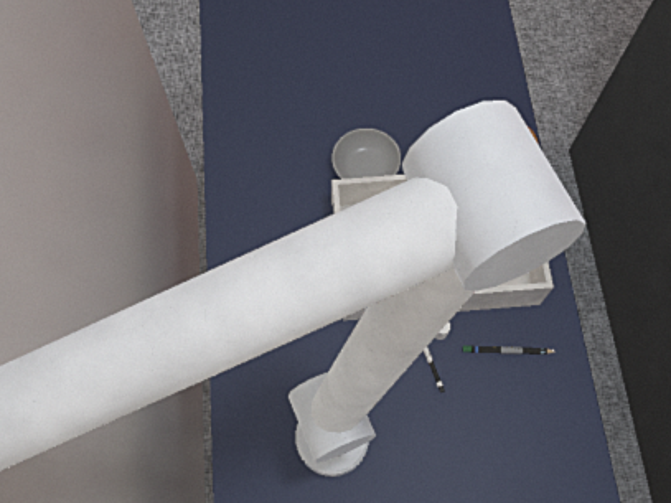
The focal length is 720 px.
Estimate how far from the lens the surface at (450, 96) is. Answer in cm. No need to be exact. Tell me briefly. Estimated at 125 cm.
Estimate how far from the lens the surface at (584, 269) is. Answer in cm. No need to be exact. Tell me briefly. Estimated at 187 cm.
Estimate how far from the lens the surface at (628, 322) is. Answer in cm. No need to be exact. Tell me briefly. Estimated at 170 cm.
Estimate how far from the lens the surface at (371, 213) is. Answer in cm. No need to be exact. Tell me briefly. Estimated at 42 cm.
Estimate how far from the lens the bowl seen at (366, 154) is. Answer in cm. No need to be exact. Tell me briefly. Estimated at 120 cm.
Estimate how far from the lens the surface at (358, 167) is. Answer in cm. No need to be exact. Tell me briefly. Estimated at 119 cm.
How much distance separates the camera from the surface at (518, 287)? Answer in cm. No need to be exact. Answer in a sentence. It's about 103 cm away.
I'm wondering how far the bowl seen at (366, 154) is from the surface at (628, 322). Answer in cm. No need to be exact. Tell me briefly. 87 cm
